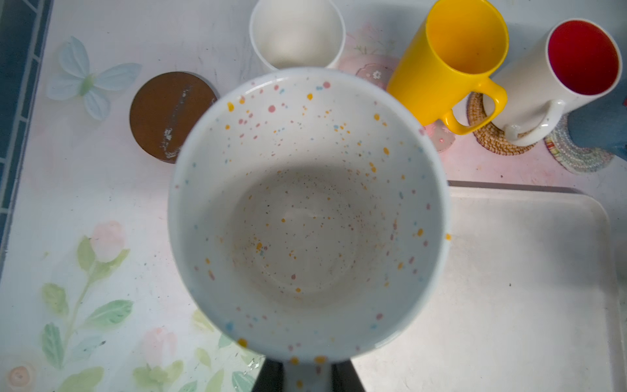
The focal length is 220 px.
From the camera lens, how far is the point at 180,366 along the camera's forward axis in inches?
9.72

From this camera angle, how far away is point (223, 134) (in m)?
0.084

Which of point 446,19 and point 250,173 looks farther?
point 446,19

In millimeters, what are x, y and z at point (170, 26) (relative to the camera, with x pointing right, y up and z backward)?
(-183, 229, -295)

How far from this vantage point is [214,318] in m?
0.062

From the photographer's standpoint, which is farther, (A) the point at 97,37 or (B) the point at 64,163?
(A) the point at 97,37

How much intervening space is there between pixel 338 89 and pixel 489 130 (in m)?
0.328

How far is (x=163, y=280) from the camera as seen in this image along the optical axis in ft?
0.843

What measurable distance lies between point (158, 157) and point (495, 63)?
0.366 metres

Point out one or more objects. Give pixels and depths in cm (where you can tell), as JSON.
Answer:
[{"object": "bare brown round coaster", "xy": [169, 115], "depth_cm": 27.5}, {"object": "speckled cream-white cup", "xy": [305, 221]}]

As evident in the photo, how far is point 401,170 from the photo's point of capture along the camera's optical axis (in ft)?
0.287

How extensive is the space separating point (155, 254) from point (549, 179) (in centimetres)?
52.4

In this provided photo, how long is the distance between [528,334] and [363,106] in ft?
1.212

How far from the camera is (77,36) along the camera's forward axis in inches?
11.23

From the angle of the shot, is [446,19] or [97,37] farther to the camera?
[97,37]

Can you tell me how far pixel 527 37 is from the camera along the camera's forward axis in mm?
329

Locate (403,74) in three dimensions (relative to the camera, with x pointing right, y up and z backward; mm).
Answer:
(107, 138, -242)

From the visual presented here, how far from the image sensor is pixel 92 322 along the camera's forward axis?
0.809 ft
